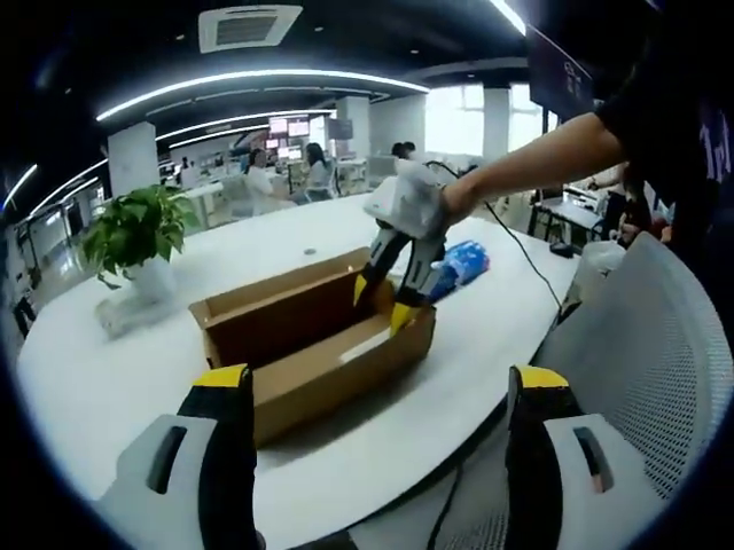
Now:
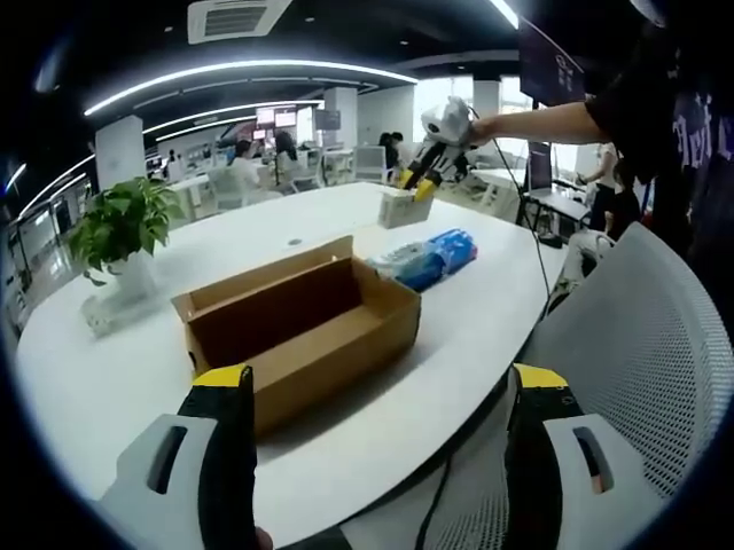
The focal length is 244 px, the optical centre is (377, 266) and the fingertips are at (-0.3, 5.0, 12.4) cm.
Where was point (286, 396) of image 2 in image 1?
[299, 403]
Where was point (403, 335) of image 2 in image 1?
[416, 345]
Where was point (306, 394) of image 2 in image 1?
[321, 401]
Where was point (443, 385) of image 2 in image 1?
[454, 395]
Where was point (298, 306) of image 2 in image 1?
[315, 315]
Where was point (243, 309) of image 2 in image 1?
[260, 317]
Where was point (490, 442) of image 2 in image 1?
[499, 448]
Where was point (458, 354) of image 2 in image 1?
[470, 365]
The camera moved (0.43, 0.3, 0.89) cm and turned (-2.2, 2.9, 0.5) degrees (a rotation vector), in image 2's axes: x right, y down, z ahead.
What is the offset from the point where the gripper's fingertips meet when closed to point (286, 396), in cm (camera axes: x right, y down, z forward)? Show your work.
In image 1: (299, 403)
Lens distortion: too large to triangulate
Depth: about 21.3 cm
Right of the camera: about -9.5 cm
Down from the camera: about 13.5 cm
From the fingertips = (right, down, depth) - fingertips = (-9.5, 13.5, 21.3) - (-0.3, 5.0, 12.4) = (-9.2, 8.5, 8.9) cm
Is that point where the fingertips would close? no
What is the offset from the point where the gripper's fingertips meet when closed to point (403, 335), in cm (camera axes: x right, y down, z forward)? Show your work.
In image 1: (416, 345)
Lens distortion: small
Without the rotation = (416, 345) rotated by (2.2, -2.9, -0.5) degrees = (404, 334)
Parallax in x = 404 - 403 = 1 px, too small to triangulate
Depth: about 31.5 cm
Right of the camera: about 3.4 cm
Down from the camera: about 9.1 cm
From the fingertips = (right, down, depth) - fingertips = (3.4, 9.1, 31.5) - (-0.3, 5.0, 12.4) = (3.7, 4.1, 19.1) cm
Is that point where the fingertips would close? no
